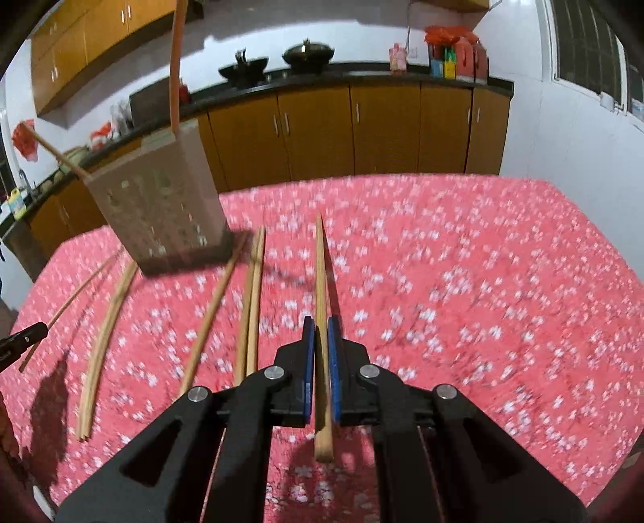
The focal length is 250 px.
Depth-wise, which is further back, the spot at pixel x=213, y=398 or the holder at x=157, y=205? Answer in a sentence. Ranking the spot at pixel x=213, y=398 and the holder at x=157, y=205 by depth, the farther comes out as the holder at x=157, y=205.
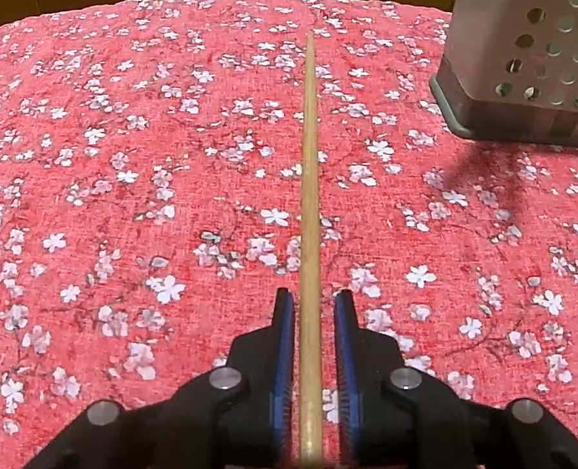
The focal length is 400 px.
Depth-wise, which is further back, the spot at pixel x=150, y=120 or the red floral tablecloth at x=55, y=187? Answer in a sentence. Ranking the spot at pixel x=150, y=120 and the red floral tablecloth at x=55, y=187 by depth, the farther comes out as the spot at pixel x=150, y=120.
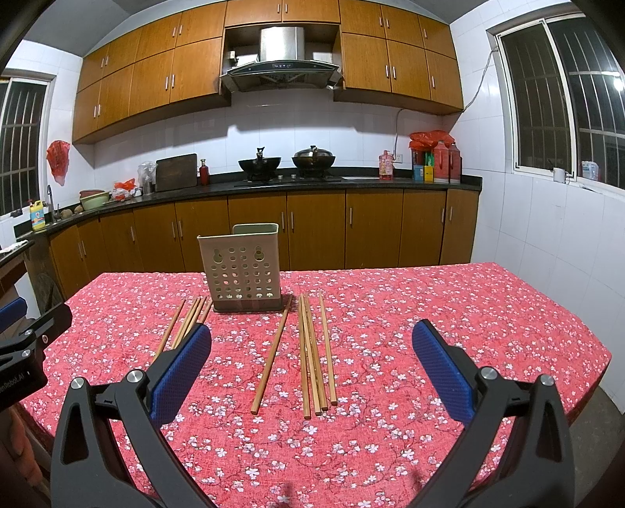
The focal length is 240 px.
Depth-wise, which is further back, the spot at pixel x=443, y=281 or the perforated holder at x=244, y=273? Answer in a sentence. Ranking the spot at pixel x=443, y=281 and the perforated holder at x=244, y=273 by depth, the farther comes out as the spot at pixel x=443, y=281.
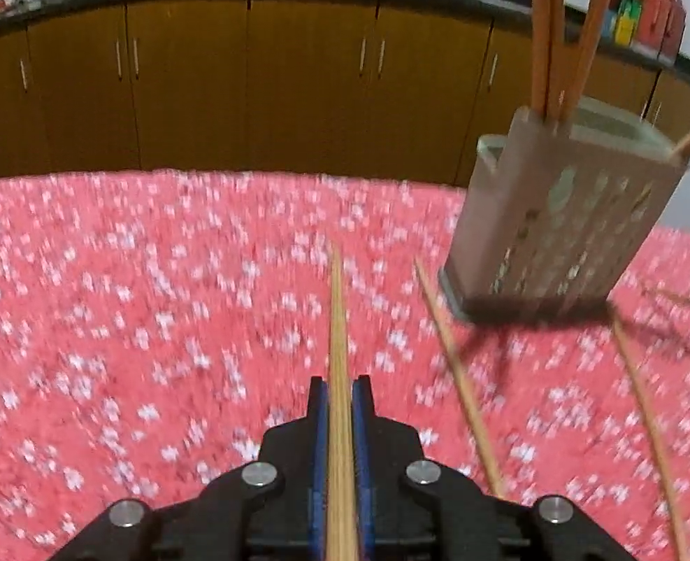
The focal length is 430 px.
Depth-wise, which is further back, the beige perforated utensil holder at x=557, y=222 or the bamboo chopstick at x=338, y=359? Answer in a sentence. Ranking the beige perforated utensil holder at x=557, y=222 and the bamboo chopstick at x=338, y=359 by depth, the farther comes out as the beige perforated utensil holder.
